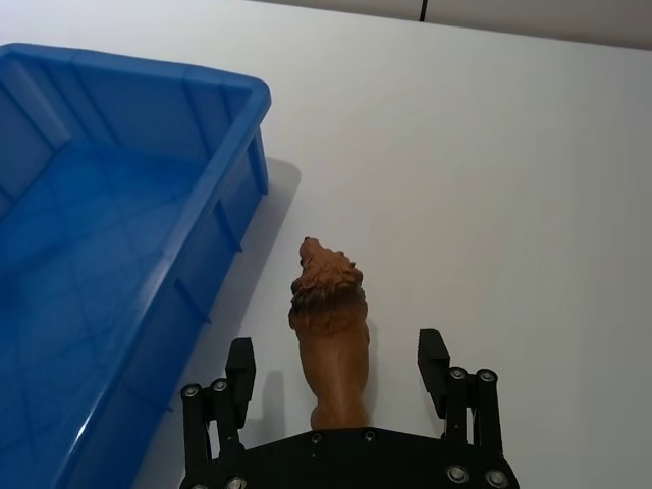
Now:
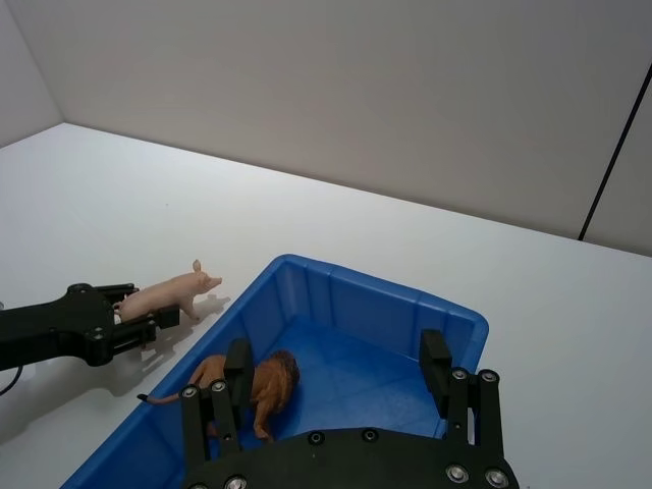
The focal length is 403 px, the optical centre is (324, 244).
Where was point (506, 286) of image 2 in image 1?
[333, 76]
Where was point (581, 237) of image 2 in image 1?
[422, 19]
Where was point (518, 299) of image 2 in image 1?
[344, 87]
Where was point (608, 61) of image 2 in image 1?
out of view
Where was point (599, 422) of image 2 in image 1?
[414, 194]
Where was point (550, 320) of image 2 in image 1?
[377, 104]
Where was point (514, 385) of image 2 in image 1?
[330, 174]
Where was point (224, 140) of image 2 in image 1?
out of view
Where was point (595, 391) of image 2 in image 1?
[414, 166]
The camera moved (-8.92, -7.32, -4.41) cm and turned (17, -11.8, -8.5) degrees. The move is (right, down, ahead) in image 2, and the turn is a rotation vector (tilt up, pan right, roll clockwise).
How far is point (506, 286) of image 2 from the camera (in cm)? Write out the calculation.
In image 1: (333, 76)
Lens distortion: small
Without the rotation = (333, 76) rotated by (-17, 11.8, 8.5) degrees = (429, 210)
Parallax in x = 429 - 506 = -77 px
Pixels from centre = 429 - 324 = 105 px
Depth = (focal length × move right - pixels from centre × move ahead) / parallax = (403 × (-8.92) - 105 × (-4.41)) / (-77) = (-3594.76 - (-463.05)) / (-77) = -3131.71 / (-77) = 40.7 cm
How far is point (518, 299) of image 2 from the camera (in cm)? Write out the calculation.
In image 1: (344, 87)
Lens distortion: small
Without the rotation = (344, 87) rotated by (-17, 11.8, 8.5) degrees = (439, 221)
Parallax in x = 439 - 518 = -79 px
Pixels from centre = 439 - 324 = 115 px
Depth = (focal length × move right - pixels from centre × move ahead) / parallax = (403 × (-8.92) - 115 × (-4.41)) / (-79) = (-3594.76 - (-507.15)) / (-79) = -3087.61 / (-79) = 39.1 cm
